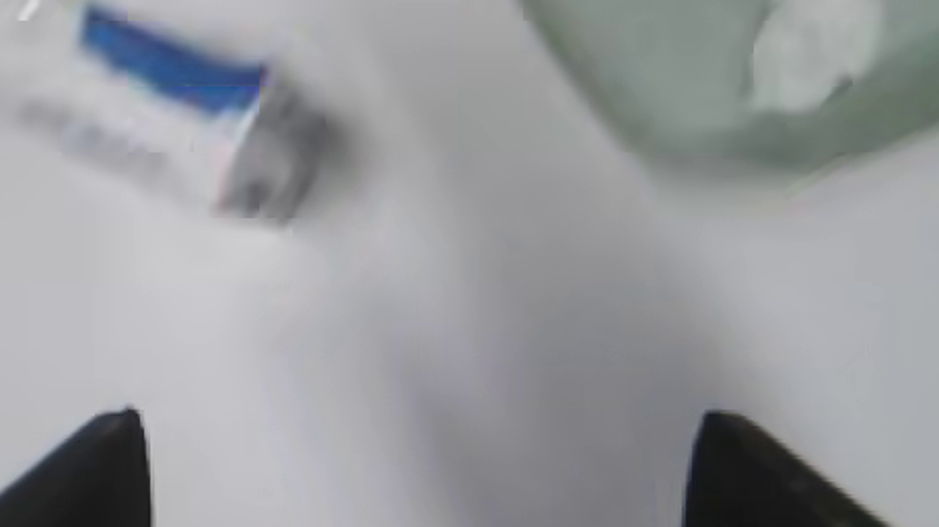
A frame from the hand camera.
how far should the hand go to the side and up or down to be in front of the basket at column 557, row 46
=> right: 52mm, up: 4mm
Suppose you drive the end effector forward by 200mm. Would you still come up short of the basket at column 557, row 46? Yes or no?
=> yes
